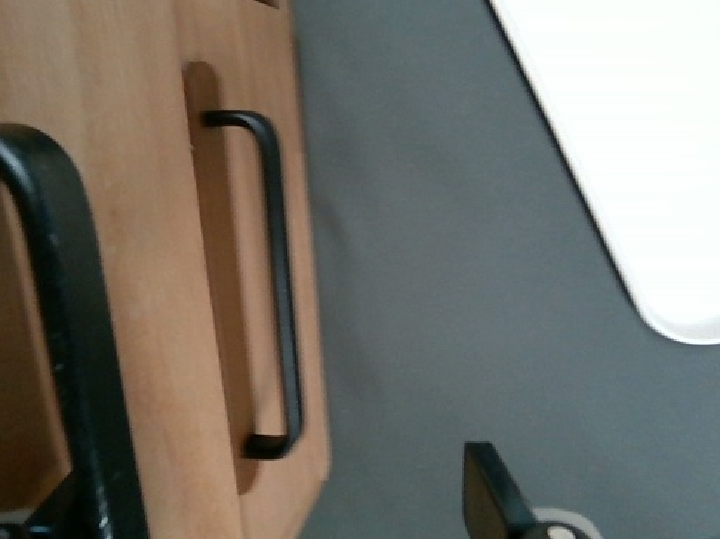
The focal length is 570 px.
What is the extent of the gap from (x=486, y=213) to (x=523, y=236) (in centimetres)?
2.6

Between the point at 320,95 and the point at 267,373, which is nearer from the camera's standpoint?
the point at 267,373

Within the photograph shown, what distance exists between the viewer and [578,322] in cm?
36.7

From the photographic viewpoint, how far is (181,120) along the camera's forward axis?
20.8 centimetres

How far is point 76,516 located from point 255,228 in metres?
0.184

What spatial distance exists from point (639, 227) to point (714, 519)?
0.647 feet

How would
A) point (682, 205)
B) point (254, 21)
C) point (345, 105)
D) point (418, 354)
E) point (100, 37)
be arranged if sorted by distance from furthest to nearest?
1. point (418, 354)
2. point (345, 105)
3. point (682, 205)
4. point (254, 21)
5. point (100, 37)

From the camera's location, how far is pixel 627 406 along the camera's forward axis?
373 millimetres

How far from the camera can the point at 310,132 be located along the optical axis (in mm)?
379

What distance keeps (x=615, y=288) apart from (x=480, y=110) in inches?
5.34

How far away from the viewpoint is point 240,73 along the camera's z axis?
280 millimetres

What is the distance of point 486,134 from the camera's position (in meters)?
0.350

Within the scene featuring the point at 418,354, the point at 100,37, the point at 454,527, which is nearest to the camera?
the point at 100,37

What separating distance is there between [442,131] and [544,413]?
198mm

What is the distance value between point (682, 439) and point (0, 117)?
15.74 inches

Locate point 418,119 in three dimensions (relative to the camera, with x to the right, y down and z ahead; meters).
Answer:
(0.036, -0.094, 0.358)

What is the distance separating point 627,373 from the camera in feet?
1.206

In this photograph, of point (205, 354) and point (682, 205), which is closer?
point (205, 354)

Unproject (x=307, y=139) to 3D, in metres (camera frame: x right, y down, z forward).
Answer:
(-0.036, -0.087, 0.381)

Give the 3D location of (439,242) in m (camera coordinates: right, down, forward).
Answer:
(0.051, -0.018, 0.376)

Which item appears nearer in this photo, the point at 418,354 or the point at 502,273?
the point at 502,273

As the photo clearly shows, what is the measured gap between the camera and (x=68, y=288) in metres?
0.113

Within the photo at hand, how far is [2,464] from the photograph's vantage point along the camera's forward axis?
13.7 centimetres
